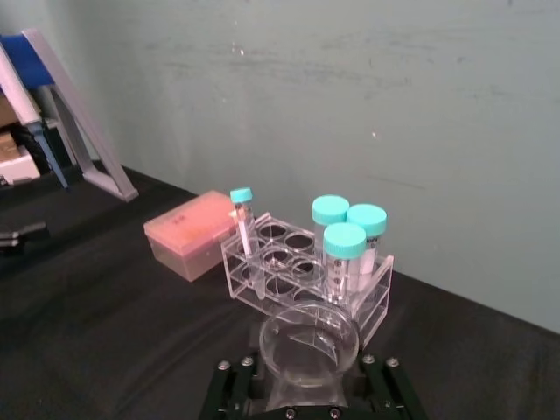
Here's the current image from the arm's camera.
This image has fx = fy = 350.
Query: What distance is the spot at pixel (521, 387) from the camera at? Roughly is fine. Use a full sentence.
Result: The spot at pixel (521, 387) lies at roughly 11 in from the camera.
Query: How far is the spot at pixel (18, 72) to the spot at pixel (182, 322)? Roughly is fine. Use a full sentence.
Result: The actual distance between the spot at pixel (18, 72) and the spot at pixel (182, 322) is close to 17 in.
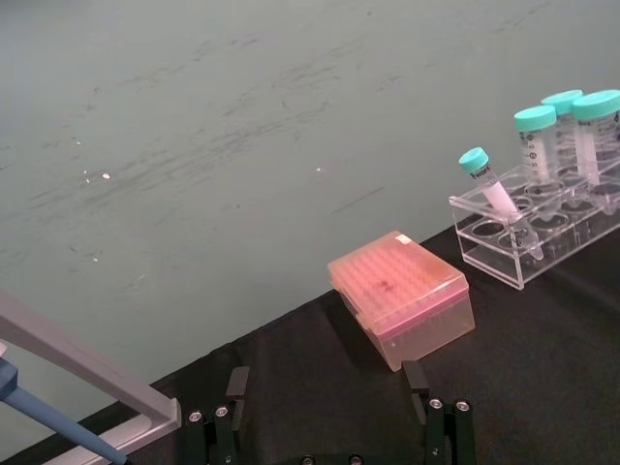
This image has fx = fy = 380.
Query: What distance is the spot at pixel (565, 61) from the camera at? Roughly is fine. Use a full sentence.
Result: The spot at pixel (565, 61) lies at roughly 31 in from the camera.
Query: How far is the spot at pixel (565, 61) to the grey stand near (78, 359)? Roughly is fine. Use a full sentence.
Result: The actual distance between the spot at pixel (565, 61) and the grey stand near (78, 359) is close to 39 in.
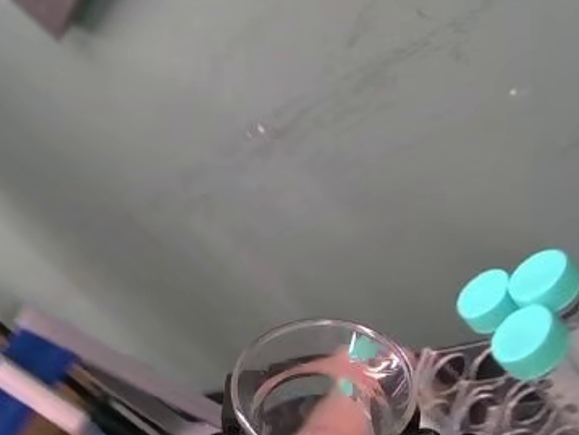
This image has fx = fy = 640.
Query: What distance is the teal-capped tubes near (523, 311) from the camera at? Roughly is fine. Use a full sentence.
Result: The teal-capped tubes near (523, 311) lies at roughly 12 in from the camera.
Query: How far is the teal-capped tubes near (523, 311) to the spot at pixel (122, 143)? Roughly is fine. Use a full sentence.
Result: The actual distance between the teal-capped tubes near (523, 311) and the spot at pixel (122, 143) is close to 35 in.
